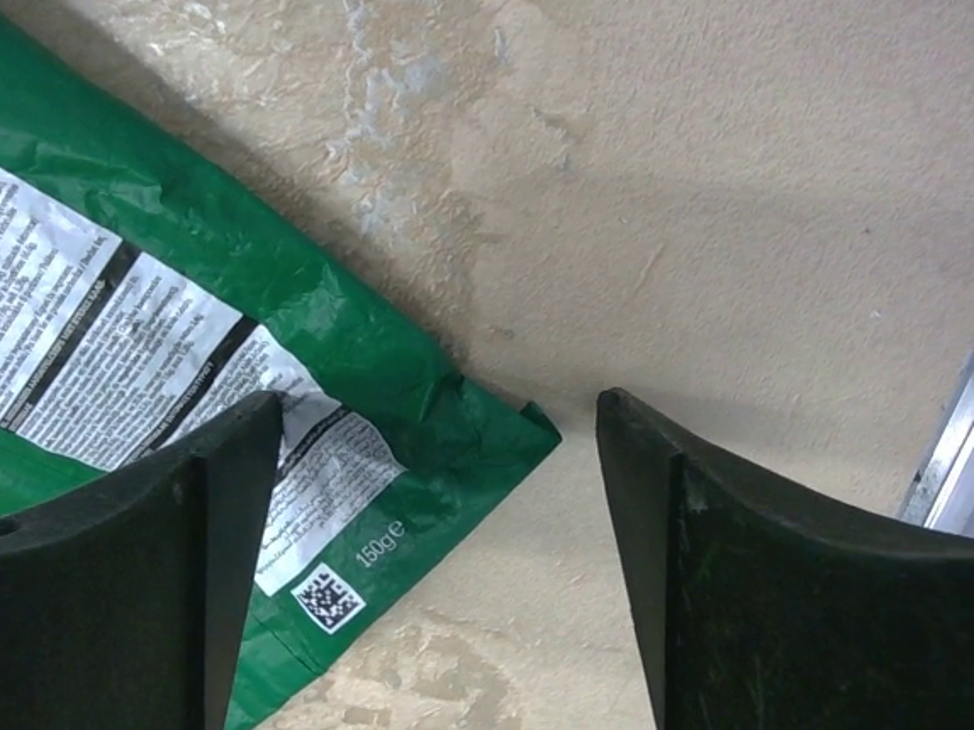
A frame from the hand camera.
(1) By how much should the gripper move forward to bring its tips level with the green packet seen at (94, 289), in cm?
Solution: Approximately 0.6 centimeters.
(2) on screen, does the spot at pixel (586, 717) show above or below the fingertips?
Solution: The spot at pixel (586, 717) appears below the fingertips in the photo.
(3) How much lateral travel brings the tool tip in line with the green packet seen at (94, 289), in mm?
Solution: For the green packet seen at (94, 289): 67 millimeters left.
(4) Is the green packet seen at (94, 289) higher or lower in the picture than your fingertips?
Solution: The green packet seen at (94, 289) is higher in the picture.
